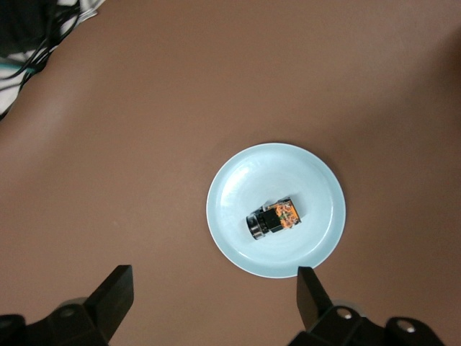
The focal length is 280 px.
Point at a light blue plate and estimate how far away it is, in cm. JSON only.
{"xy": [269, 172], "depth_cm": 38.4}
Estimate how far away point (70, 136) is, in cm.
43.4
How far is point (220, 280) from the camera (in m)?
0.419
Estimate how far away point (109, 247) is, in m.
0.444
